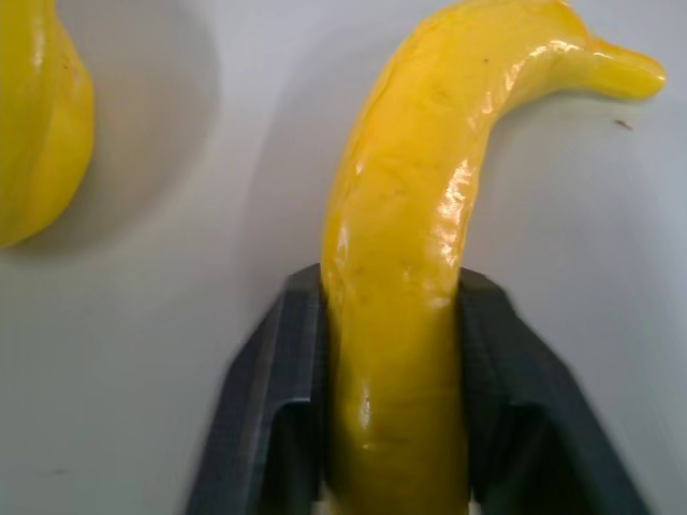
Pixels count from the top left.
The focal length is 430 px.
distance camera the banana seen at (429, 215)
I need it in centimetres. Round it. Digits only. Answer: 7
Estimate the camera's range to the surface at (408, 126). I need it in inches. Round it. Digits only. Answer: 3
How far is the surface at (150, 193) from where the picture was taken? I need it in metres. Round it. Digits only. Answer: 0.11
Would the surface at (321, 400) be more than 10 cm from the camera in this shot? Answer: no
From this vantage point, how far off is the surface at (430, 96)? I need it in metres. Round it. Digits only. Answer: 0.08
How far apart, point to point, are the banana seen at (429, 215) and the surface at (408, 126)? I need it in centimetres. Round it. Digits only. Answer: 2
